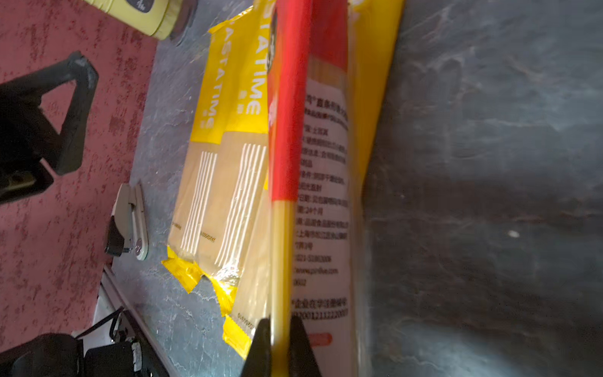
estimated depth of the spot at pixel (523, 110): 13.8 centimetres
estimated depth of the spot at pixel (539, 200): 13.0 centimetres
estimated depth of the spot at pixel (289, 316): 7.8 centimetres
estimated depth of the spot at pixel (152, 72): 54.7 centimetres
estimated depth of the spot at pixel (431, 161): 16.0 centimetres
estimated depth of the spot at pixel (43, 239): 47.9 centimetres
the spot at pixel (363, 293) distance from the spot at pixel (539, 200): 10.1 centimetres
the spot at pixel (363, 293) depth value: 17.3 centimetres
